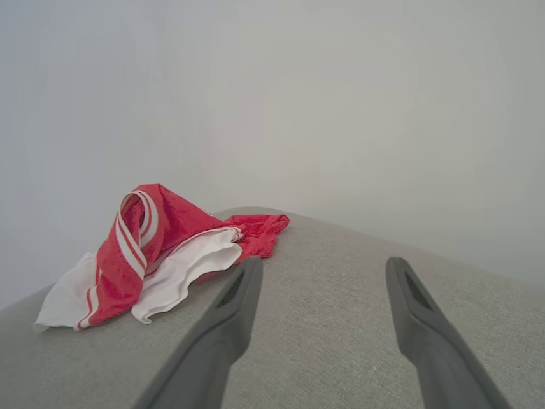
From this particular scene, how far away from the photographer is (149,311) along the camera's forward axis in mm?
326

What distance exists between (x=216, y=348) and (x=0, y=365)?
36.0 cm

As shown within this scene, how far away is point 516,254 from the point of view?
413 mm

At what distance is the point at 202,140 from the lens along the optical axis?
2.958 ft

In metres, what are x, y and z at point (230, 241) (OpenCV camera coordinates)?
(-0.047, 0.043, 0.368)

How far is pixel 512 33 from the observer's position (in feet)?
1.124

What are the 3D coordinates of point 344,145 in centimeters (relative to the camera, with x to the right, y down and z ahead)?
(13.4, -10.9, 57.3)

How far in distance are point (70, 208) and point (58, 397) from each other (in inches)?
30.38

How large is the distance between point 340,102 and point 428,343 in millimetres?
533

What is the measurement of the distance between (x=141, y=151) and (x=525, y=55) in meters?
0.906

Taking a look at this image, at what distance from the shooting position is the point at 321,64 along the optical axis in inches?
21.83

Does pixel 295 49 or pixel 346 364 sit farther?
pixel 295 49

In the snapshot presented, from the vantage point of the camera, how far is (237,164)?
82.3 cm

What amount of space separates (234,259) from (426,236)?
343mm

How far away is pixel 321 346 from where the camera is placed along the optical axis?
0.825 feet

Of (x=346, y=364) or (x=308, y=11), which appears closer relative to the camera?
(x=346, y=364)

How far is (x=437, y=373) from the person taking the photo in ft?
0.209

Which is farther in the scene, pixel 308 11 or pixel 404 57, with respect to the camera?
pixel 308 11

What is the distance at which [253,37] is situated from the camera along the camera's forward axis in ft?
2.134

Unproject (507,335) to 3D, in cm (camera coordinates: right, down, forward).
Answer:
(19.3, 10.9, 22.9)

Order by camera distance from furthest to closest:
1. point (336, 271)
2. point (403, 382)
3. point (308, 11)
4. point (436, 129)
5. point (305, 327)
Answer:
point (308, 11)
point (436, 129)
point (336, 271)
point (305, 327)
point (403, 382)

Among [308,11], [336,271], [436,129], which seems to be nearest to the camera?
[336,271]

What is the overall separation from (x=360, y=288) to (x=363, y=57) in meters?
0.377
